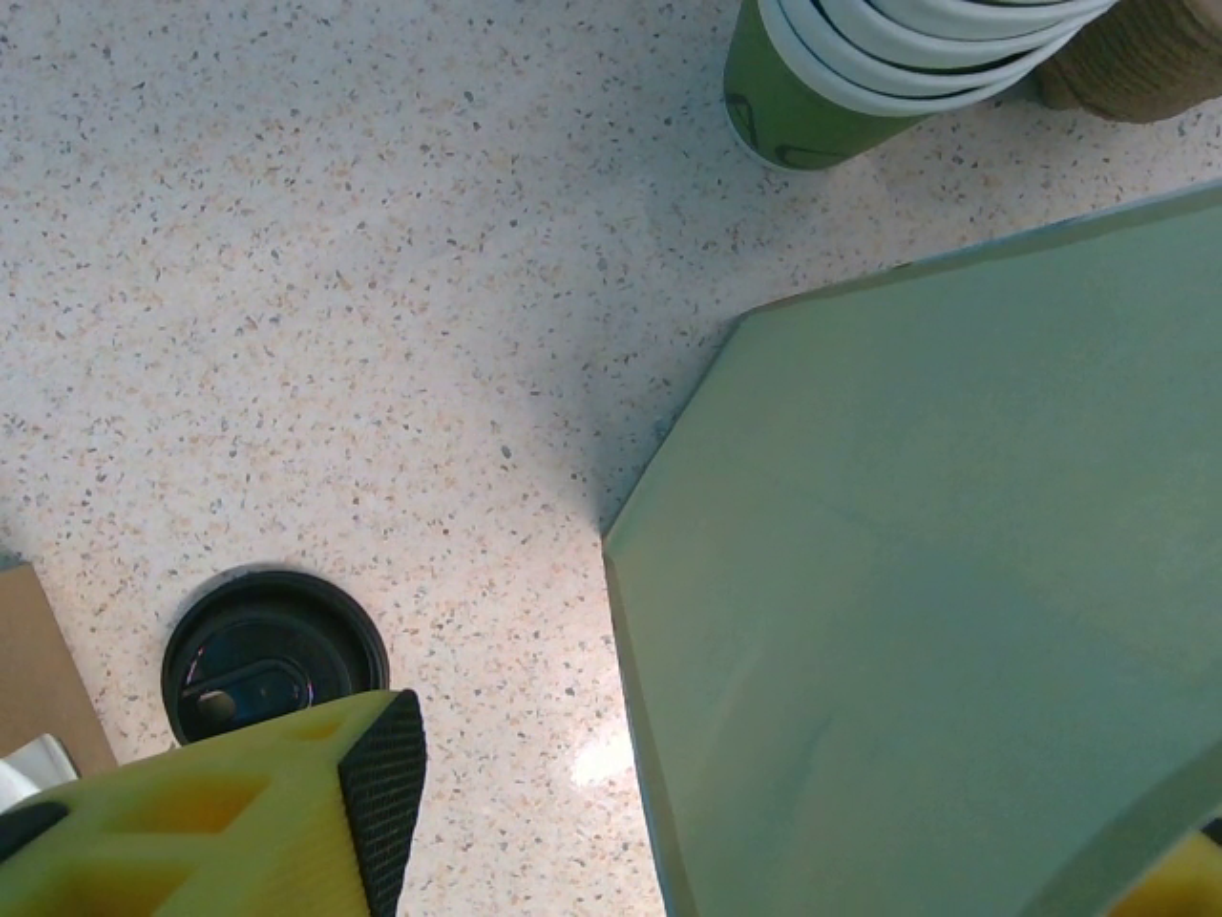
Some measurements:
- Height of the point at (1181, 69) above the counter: 8 cm
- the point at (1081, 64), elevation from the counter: 5 cm
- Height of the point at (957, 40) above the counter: 14 cm
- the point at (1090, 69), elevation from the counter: 6 cm
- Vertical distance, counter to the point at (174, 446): 0 cm
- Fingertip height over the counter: 22 cm
